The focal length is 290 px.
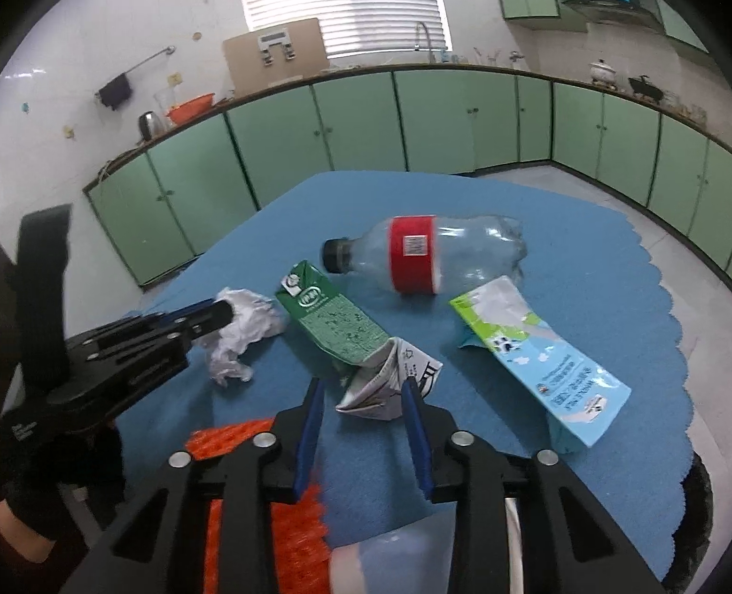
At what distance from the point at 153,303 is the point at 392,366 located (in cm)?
34.2

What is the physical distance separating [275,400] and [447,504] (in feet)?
0.418

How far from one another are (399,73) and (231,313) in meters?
1.594

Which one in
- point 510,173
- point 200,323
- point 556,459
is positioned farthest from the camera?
point 510,173

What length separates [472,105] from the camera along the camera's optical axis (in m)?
1.393

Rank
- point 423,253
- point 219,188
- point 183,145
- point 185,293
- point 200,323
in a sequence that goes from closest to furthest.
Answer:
point 200,323
point 423,253
point 185,293
point 183,145
point 219,188

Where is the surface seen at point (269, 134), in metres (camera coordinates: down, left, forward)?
(-0.807, 0.469, 1.207)

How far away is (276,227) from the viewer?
1.251ft

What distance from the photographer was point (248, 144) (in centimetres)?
119.5

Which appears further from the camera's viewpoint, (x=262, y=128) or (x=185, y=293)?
(x=262, y=128)

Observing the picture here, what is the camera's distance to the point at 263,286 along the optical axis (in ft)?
0.918

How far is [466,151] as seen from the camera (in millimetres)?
1586

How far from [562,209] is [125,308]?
189.5cm

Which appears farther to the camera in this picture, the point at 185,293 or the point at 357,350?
the point at 185,293

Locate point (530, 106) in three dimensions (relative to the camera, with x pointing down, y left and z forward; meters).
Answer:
(-1.402, -1.189, 1.493)

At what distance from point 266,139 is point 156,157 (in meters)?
0.582

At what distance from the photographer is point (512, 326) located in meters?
0.158

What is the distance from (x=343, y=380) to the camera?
0.171 metres

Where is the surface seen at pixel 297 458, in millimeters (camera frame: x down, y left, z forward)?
(45, 19, 70)

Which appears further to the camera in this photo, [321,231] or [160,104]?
[160,104]

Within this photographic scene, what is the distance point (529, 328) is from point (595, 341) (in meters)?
0.071

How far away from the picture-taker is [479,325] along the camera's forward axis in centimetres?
15.8

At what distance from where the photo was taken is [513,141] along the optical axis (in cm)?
164.6
